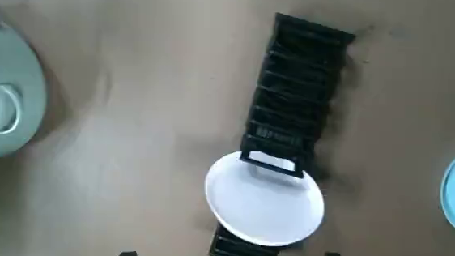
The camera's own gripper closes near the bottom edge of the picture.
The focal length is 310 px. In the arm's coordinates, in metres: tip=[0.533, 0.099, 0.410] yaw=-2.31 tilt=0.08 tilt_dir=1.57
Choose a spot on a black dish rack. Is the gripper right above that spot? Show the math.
Black dish rack: pixel (304, 59)
Spot straight below the gripper: (258, 141)
Gap right in the image ≈ 0.073 m
Gap up in the image ≈ 0.133 m
Image right, in the arm's axes = (cos(yaw), sin(yaw)) = (cos(-2.31), sin(-2.31)) = (-0.674, -0.739)
Image up, in the arm's axes = (-sin(yaw), cos(yaw)) = (0.739, -0.674)
Move = gap right · image right + gap up · image up = 0.073 · (-0.674, -0.739) + 0.133 · (0.739, -0.674) = (0.049, -0.144) m
New position = tip + move = (0.533, 0.099) + (0.049, -0.144) = (0.582, -0.045) m
Distance to move = √(0.049² + (-0.144)²) = 0.152 m
Lined up (within 0.02 m)? 0.152 ≥ 0.02, so no
